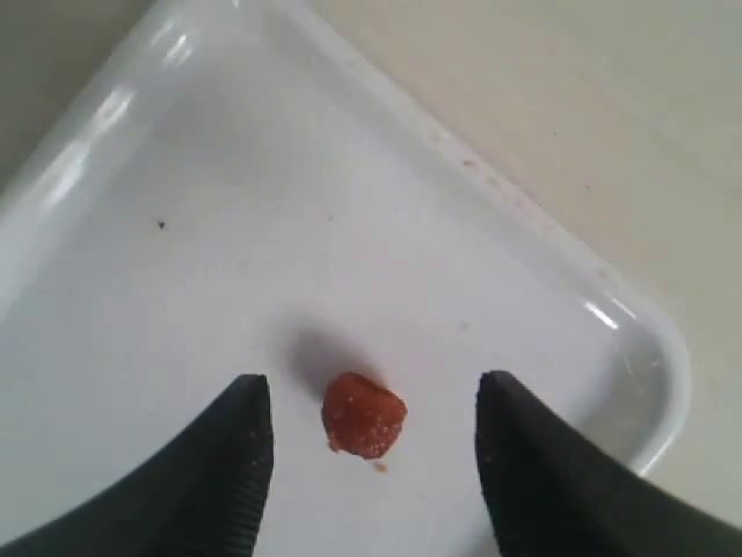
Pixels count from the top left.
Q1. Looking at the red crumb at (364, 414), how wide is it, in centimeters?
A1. Roughly 2.3 centimeters

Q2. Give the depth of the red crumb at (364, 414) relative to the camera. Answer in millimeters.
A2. Roughly 160 millimeters

